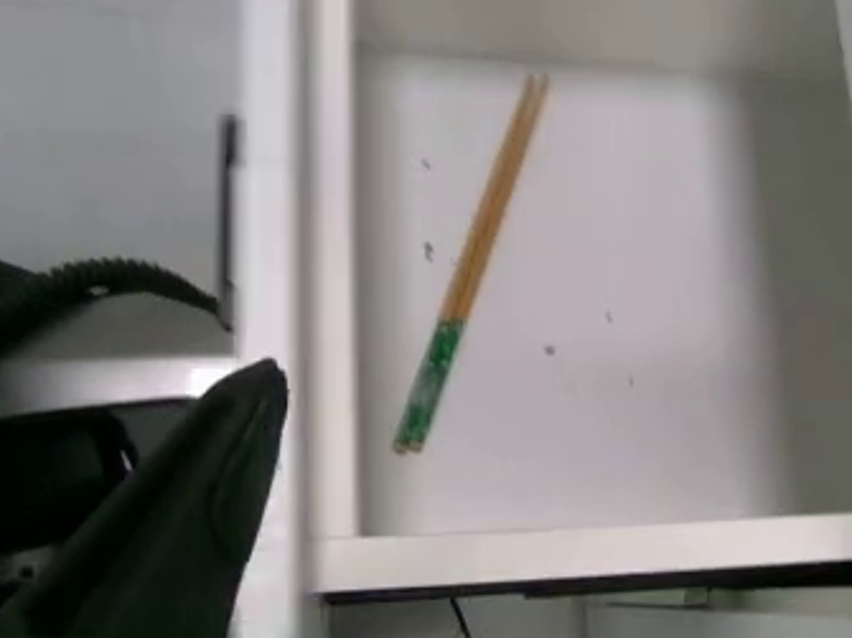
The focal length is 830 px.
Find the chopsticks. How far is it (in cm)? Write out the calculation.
Location: (471, 273)
Endpoints: (405, 452), (539, 74)
Span in the image = √((539 - 405)² + (452 - 74)²) = 401 px
True span ≈ 22.7 cm
Depth = focal length × true span / span in the image = 830 × 22.7 / 401 = 47.0 cm
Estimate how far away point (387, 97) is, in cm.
47.1
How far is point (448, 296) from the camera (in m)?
0.451
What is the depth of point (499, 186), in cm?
46.3
